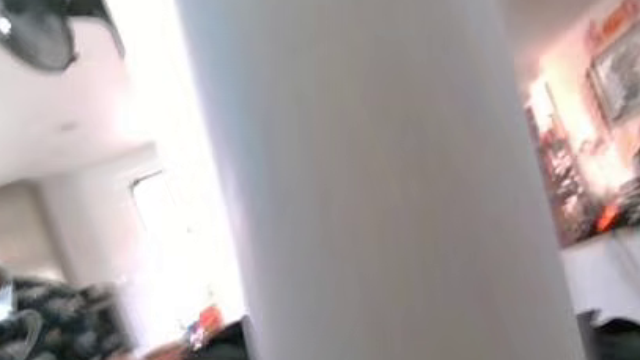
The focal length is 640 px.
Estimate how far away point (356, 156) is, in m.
0.063
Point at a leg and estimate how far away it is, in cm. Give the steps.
Pixel: (395, 299)
Opposite edges: (250, 314), (556, 247)
Span in pixels = √((556 - 250)² + (314 - 247)²) = 313 px
True span ≈ 3.2 cm
Distance = focal length × true span / span in pixels = 640 × 3.2 / 313 = 6.5 cm
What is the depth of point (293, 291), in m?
0.064
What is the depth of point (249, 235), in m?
0.066
